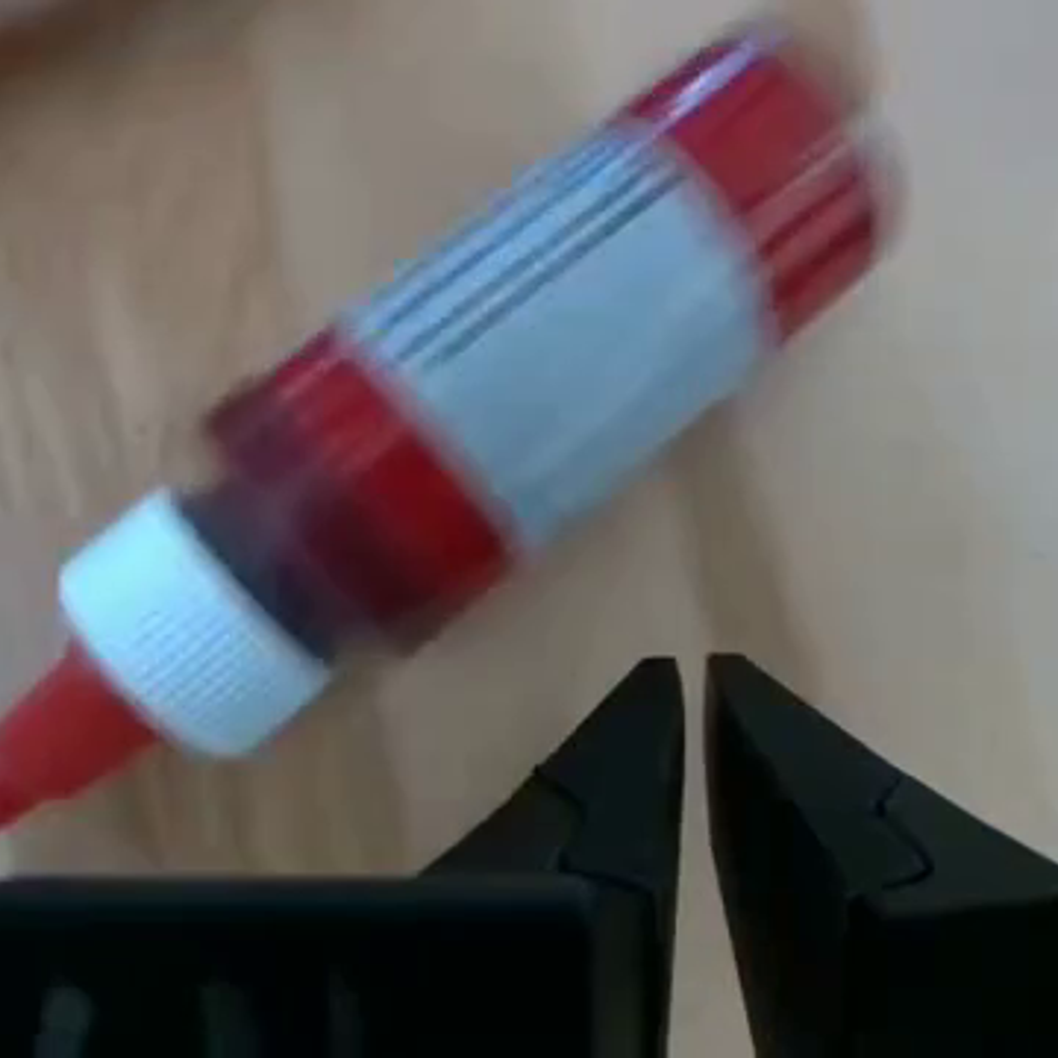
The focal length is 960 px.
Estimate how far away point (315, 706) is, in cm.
12.2
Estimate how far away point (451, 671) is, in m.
0.125
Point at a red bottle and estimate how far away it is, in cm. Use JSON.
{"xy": [451, 424], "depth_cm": 9.3}
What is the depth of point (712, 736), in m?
0.095
